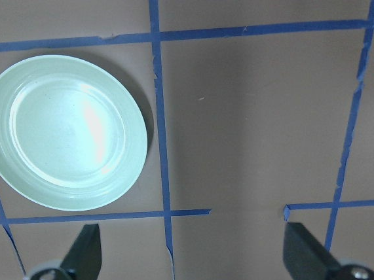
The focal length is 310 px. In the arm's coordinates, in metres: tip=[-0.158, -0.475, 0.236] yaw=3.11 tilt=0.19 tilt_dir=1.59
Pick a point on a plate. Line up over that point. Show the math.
Plate: pixel (63, 130)
Going straight down, the gripper lands at: (180, 113)
Error right in the image ≈ -0.146 m
Error up in the image ≈ -0.018 m
Image right, in the arm's axes = (cos(yaw), sin(yaw)) = (cos(3.11), sin(3.11)) = (-1.000, 0.032)
Image up, in the arm's axes = (-sin(yaw), cos(yaw)) = (-0.032, -1.000)
Move = error right · image right + error up · image up = -0.146 · (-1.000, 0.032) + (-0.018) · (-0.032, -1.000) = (0.147, 0.013) m
Goal = tip + move = (-0.158, -0.475) + (0.147, 0.013) = (-0.011, -0.462) m
Distance to move = √(0.147² + 0.013²) = 0.148 m
Lined up already (within 0.02 m)? 0.148 ≥ 0.02, so no
